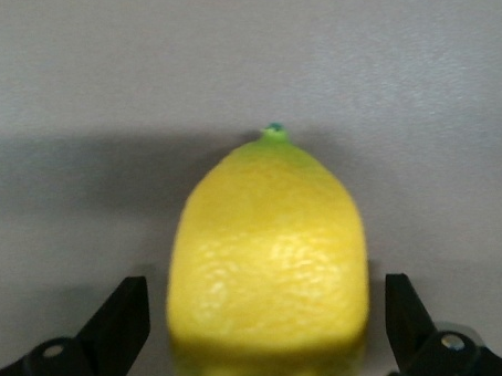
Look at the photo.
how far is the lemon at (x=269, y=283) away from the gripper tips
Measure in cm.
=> 6.2 cm
